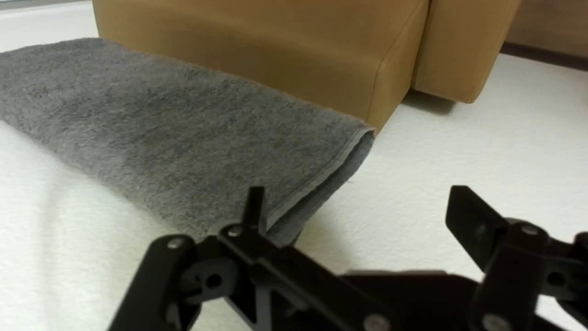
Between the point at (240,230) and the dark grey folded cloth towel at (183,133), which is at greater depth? The more distant is the dark grey folded cloth towel at (183,133).
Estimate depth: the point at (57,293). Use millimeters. About 256 mm from the camera.
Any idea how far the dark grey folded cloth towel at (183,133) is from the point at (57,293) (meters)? Just about 0.153 m.
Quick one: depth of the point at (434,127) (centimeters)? I'd say 53.7 cm.
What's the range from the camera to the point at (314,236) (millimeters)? Its depth is about 327 mm.
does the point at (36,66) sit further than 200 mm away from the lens Yep.
